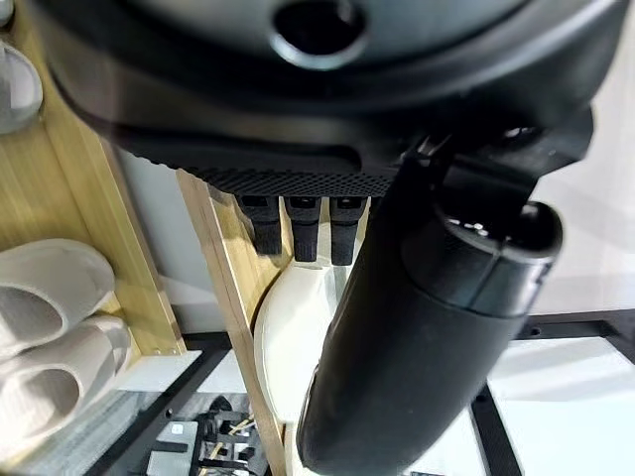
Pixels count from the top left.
Prompt: Which of point (125, 133) and point (34, 201) is the camera farther from?
[A] point (125, 133)
[B] point (34, 201)
Response: [B]

Prompt: farther from camera: point (9, 103) than point (240, 178)?
[A] Yes
[B] No
Response: [A]

Prompt: depth of point (117, 249) relative to point (261, 374), how much more
[A] 143 millimeters
[B] 236 millimeters
Response: [B]

Prompt: distance from camera to point (90, 290)?
[A] 1487 millimeters
[B] 753 millimeters
[C] 193 millimeters
[D] 381 millimeters
Response: [D]

